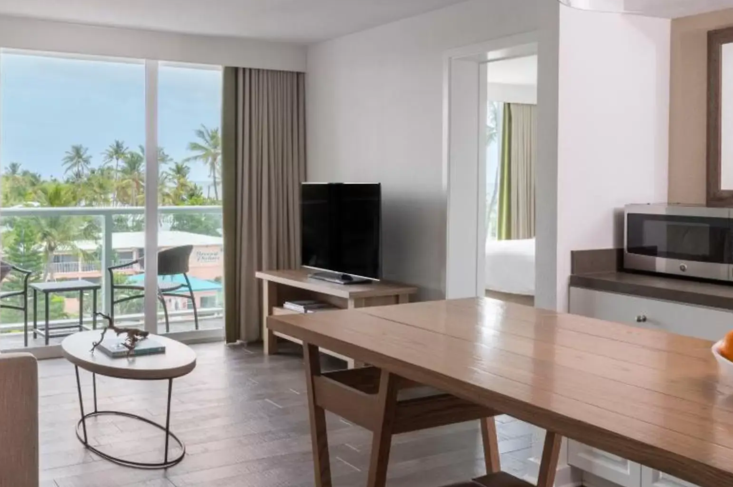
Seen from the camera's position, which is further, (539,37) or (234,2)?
(234,2)

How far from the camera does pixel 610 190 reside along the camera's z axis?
3.46 meters

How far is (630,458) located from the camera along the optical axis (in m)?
1.13

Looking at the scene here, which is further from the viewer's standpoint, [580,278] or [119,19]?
[119,19]

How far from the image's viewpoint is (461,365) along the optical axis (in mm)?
1575

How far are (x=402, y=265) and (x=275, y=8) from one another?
6.19 feet

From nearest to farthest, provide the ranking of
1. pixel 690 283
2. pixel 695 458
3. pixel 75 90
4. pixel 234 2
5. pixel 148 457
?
pixel 695 458, pixel 690 283, pixel 148 457, pixel 234 2, pixel 75 90

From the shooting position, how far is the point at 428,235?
5.38 metres

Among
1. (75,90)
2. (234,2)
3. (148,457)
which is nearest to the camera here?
(148,457)

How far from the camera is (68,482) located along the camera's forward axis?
3.54 m

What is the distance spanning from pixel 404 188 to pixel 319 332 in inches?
146

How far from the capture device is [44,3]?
502 centimetres

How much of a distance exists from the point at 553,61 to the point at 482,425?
1.62 metres

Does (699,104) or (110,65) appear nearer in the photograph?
(699,104)

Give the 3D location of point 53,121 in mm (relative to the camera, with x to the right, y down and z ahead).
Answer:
(-2225, -874, 5899)

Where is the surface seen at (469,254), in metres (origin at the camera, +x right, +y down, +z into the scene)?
(0.65, 0.06, 5.30)

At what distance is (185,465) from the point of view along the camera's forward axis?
12.2 feet

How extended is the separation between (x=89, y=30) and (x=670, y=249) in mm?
4313

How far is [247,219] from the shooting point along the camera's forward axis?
6.52 metres

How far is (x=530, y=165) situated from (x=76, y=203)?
4823mm

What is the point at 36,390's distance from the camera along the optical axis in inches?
121

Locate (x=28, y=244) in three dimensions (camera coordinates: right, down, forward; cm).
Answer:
(-235, 0, 584)

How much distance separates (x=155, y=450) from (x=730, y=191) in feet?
9.13
